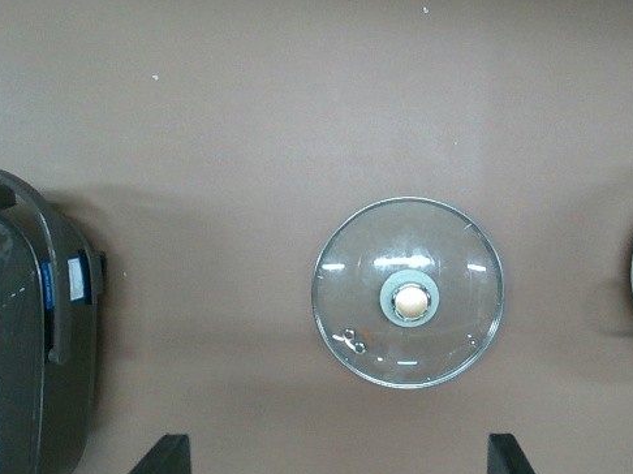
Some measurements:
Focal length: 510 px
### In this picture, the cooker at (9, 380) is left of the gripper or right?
left

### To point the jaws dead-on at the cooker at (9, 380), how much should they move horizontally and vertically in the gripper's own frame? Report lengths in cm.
32.0 centimeters to the left, then 7.8 centimeters down

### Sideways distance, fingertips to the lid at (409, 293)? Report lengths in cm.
5.4 centimeters to the right

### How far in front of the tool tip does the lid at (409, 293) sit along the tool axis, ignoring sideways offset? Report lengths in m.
0.436 meters

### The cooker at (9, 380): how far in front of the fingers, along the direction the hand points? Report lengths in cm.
28.4 centimeters

